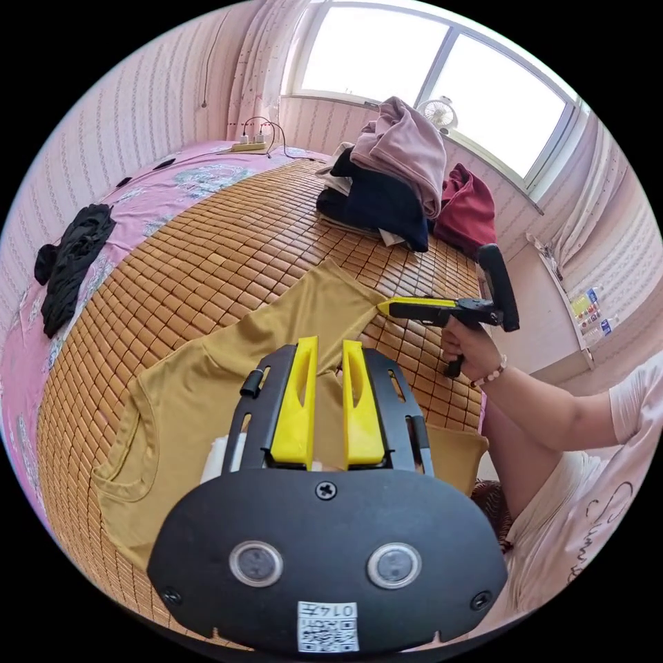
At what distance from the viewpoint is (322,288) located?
1.124ft

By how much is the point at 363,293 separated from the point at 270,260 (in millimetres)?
191

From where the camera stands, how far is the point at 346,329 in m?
0.316

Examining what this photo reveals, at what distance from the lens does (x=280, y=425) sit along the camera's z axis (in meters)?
0.069

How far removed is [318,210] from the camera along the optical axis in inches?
16.43

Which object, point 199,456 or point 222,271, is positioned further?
point 222,271

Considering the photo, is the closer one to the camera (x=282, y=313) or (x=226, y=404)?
(x=226, y=404)

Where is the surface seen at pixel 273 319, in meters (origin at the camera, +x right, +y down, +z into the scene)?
(-0.095, -0.031, 0.298)

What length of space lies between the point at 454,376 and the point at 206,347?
15.75 inches

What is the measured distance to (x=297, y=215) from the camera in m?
0.426

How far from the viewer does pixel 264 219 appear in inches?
15.73

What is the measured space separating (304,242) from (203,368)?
313 millimetres

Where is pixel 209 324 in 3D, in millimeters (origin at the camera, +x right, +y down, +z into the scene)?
(-198, -23, 273)

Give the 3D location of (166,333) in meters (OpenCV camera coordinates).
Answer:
(-0.275, -0.008, 0.248)

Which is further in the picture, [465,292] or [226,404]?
[465,292]

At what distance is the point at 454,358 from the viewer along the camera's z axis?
27.3 cm

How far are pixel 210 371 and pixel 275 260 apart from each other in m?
0.235

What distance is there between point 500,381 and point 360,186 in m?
0.452

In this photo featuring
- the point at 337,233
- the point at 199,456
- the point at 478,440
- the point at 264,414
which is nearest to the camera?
the point at 264,414

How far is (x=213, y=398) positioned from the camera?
0.757ft

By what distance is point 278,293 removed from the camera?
0.322 meters

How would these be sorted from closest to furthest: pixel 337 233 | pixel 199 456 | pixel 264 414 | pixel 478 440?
pixel 264 414, pixel 199 456, pixel 478 440, pixel 337 233

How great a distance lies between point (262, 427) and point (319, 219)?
490mm
